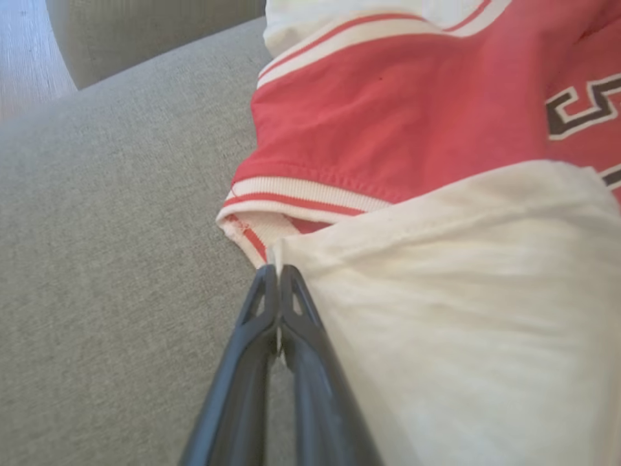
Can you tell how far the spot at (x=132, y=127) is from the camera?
The depth is 15.1 cm.
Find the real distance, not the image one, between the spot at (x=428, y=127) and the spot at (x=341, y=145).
Approximately 3.6 cm.
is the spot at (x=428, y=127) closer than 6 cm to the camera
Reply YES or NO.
NO
